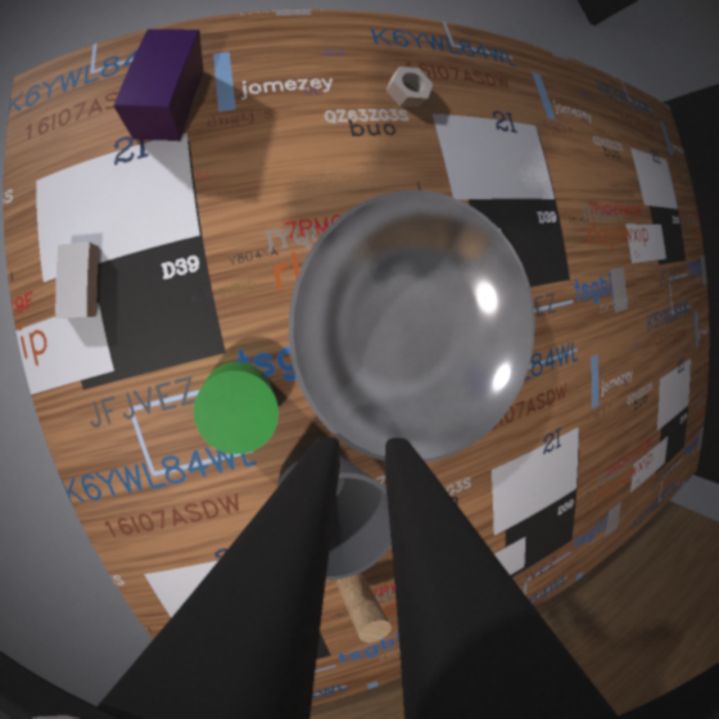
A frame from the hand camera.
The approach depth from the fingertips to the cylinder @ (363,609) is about 9.7 cm.
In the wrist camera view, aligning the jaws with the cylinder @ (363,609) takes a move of 0.1 cm right and 19.1 cm down.
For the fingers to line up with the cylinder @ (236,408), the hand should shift 7.5 cm left.
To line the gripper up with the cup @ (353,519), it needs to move 0.7 cm left.
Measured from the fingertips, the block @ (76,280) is 22.1 cm away.
